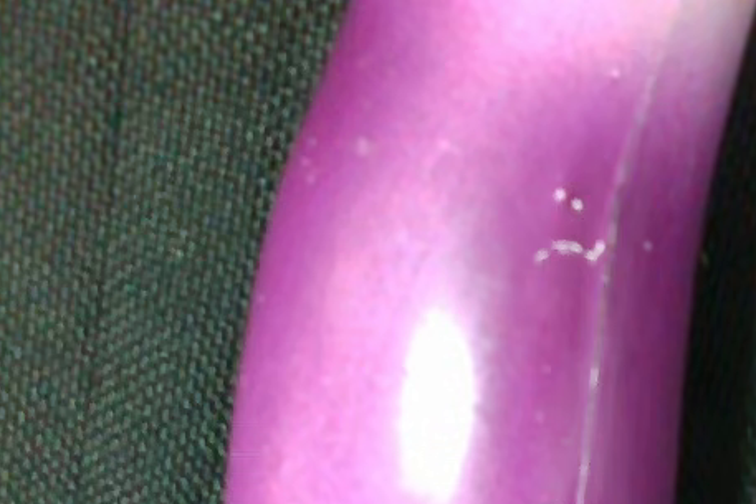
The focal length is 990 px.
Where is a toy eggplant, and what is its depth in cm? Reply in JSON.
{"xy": [462, 380], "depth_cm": 8.5}
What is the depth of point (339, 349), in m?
0.088
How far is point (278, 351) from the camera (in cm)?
9.3
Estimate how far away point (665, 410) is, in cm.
9.4
